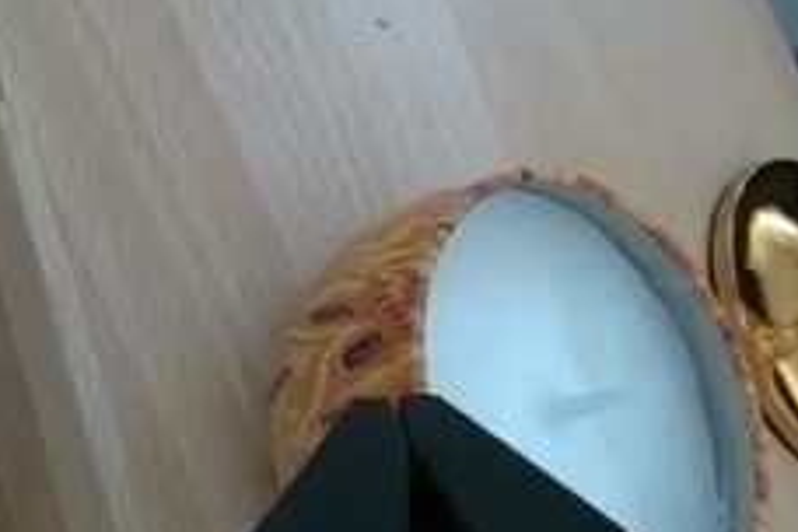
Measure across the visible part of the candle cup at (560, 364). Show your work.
Real size ≈ 5.9 cm
Edges: (309, 301), (757, 414)
Size in pixels = √((757 - 309)² + (414 - 301)²) = 462 px
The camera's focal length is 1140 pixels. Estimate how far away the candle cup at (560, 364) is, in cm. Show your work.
Depth = focal length · real size / size in pixels = 1140 · 5.9 / 462 = 14.6 cm
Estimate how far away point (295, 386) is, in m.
0.132
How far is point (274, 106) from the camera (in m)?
0.164
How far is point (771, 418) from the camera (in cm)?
20.3
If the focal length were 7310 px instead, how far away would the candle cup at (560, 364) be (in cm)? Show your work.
Depth = focal length · real size / size in pixels = 7310 · 5.9 / 462 = 93.4 cm
